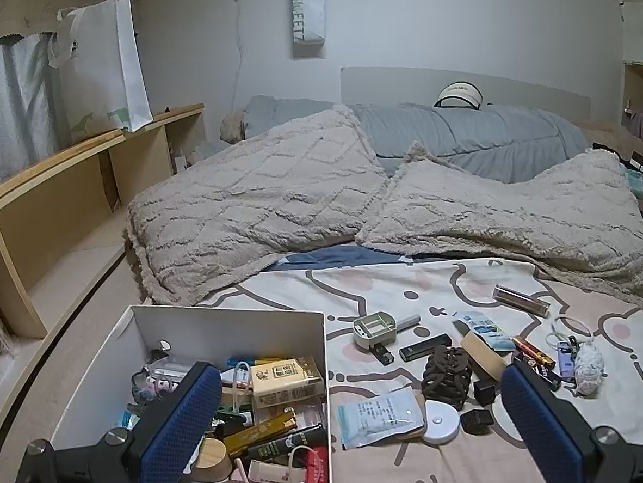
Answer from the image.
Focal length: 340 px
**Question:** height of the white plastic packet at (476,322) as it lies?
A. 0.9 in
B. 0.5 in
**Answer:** A

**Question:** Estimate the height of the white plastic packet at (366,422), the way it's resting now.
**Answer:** 0.6 in

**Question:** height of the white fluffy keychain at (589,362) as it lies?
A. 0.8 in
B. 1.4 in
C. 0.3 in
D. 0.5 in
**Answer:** B

